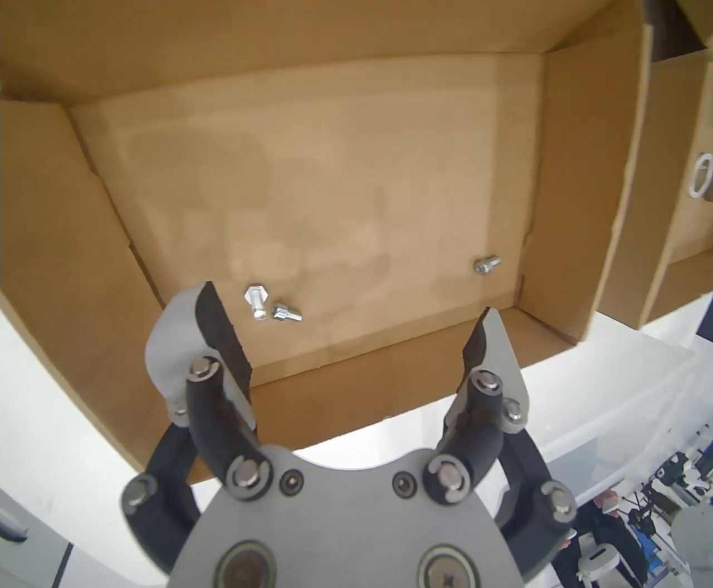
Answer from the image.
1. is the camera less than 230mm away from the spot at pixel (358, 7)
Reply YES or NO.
YES
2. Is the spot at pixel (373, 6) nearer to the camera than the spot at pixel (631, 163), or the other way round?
the spot at pixel (373, 6)
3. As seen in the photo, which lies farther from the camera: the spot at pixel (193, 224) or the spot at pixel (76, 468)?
the spot at pixel (76, 468)
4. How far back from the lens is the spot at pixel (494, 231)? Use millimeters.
about 216mm
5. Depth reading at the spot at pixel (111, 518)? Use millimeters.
about 243mm
